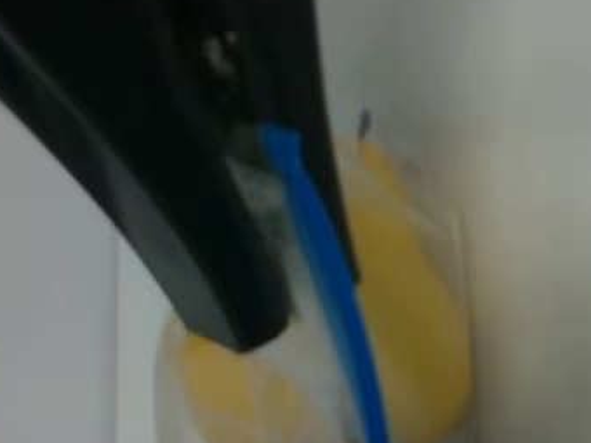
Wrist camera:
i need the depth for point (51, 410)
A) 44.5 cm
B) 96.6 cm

A

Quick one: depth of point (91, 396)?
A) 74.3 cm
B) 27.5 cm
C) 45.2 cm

C

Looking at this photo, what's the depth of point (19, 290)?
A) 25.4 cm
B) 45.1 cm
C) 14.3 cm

B

